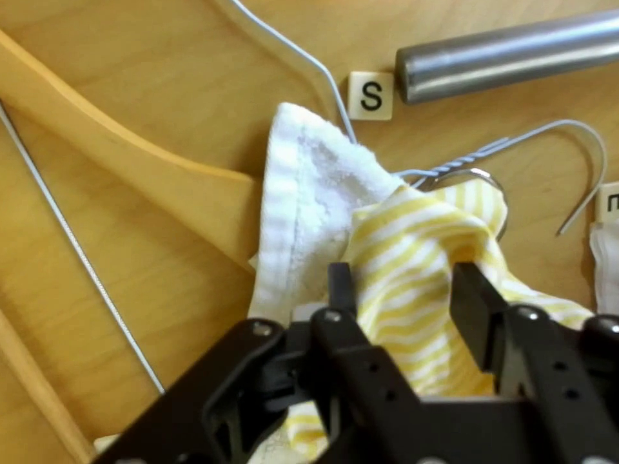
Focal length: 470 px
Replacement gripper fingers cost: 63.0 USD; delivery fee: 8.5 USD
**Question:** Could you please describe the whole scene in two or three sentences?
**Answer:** A black robotic gripper reaches over a wooden surface where several household items are laid out. There are pieces of fabric, including a striped one and a plain white one, along with hangers made of wood and of wire. A metal cylinder and small lettered tiles lie near the upper and right edges.

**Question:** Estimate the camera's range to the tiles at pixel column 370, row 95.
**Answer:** ~19.6 centimetres

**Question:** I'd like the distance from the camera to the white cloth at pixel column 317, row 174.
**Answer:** ~19.3 centimetres

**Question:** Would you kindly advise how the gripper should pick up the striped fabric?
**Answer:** Pinch a raised fold of the fabric gently and lift slowly, so that it doesn't snag on the wire hook nearby.

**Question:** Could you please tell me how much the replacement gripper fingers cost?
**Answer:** The replacement gripper fingers cost 63.0 USD.

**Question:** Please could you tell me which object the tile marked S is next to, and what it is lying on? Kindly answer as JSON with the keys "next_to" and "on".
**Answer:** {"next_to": "metal cylinder", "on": "wooden surface"}

